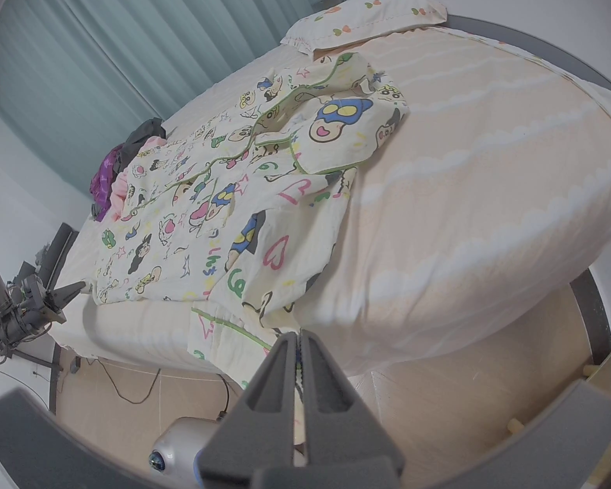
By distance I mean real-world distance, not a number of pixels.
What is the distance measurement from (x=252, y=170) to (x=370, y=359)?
216mm

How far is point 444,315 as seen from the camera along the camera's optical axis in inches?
4.99

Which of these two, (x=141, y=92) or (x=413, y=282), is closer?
(x=413, y=282)

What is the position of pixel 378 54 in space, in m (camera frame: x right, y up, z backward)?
(0.149, 0.362, -0.280)

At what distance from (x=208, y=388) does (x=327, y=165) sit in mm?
738

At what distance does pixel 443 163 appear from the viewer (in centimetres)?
13.4

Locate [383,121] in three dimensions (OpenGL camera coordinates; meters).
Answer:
(0.069, 0.104, -0.149)

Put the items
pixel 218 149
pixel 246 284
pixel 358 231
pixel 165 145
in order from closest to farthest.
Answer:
pixel 246 284 → pixel 358 231 → pixel 218 149 → pixel 165 145

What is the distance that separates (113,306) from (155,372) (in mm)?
697

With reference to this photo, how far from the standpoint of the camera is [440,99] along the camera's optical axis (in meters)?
0.166

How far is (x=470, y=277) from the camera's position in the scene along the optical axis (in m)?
0.108

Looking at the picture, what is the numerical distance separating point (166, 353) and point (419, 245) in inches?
10.62

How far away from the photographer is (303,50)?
0.423 metres

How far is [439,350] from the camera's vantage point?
7.79 inches

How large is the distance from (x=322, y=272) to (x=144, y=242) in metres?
0.280

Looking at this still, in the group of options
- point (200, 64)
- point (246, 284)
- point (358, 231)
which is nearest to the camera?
point (246, 284)

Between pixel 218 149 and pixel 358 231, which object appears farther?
pixel 218 149

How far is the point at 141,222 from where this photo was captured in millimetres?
276

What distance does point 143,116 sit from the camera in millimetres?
1201

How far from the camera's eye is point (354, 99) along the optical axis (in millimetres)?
139

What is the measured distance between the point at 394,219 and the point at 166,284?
21.8 centimetres

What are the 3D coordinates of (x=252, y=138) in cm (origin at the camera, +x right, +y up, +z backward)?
(-6.9, 13.8, -23.8)
